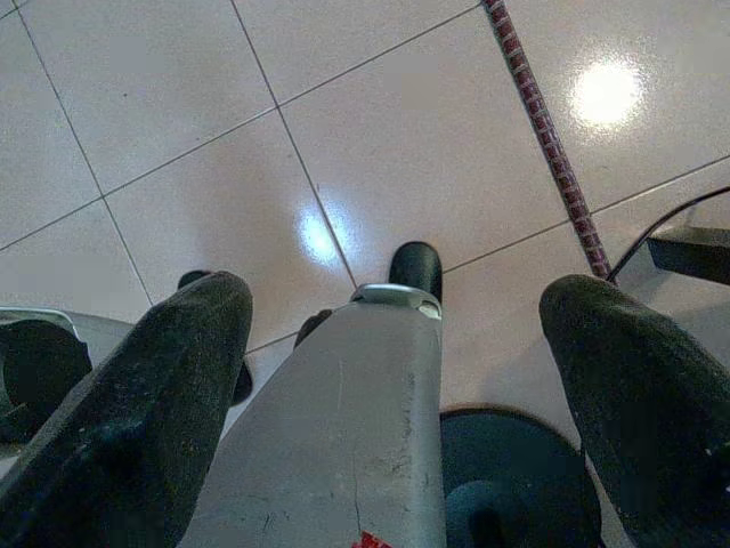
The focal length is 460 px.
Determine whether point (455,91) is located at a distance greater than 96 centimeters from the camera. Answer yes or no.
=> No.
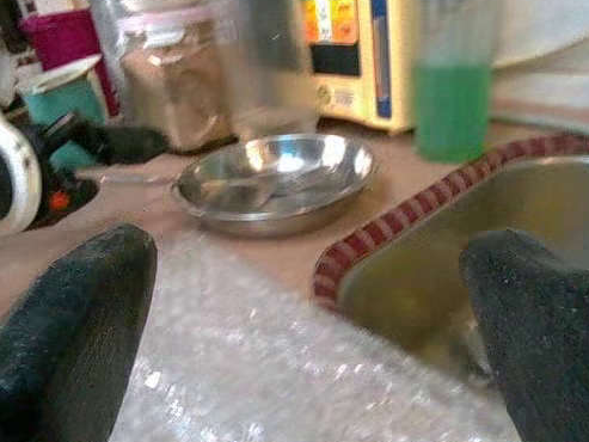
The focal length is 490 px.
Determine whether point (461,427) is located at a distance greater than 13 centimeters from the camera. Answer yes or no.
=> Yes.
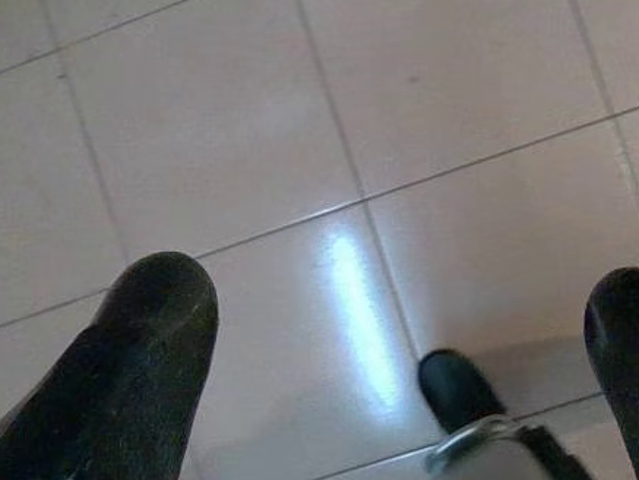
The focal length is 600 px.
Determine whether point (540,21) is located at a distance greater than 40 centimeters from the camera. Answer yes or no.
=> Yes.
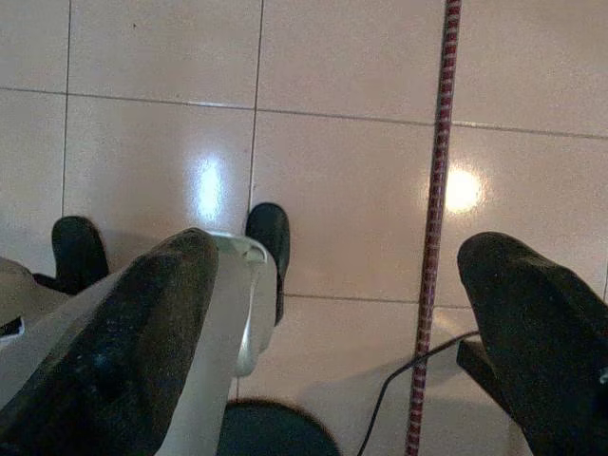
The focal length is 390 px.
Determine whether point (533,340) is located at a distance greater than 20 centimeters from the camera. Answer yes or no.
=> No.
